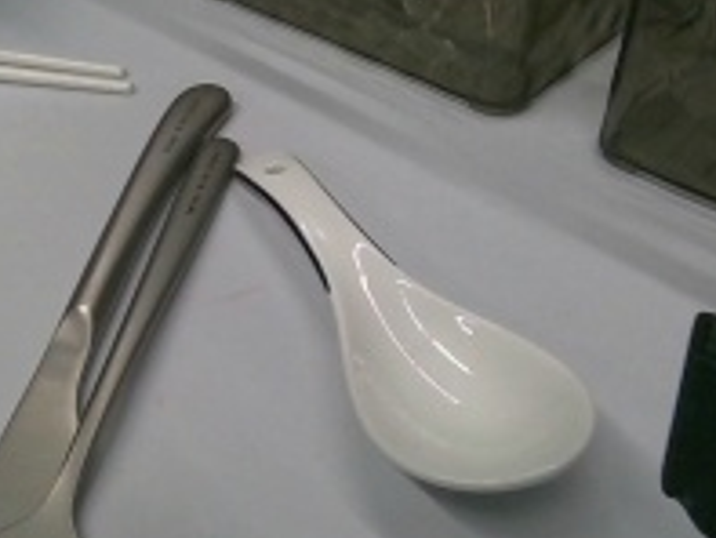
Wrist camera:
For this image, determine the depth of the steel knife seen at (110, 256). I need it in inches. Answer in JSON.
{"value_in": 8.3}
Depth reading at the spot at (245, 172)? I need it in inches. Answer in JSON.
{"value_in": 8.9}
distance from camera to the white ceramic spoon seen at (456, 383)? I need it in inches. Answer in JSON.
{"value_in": 7.0}
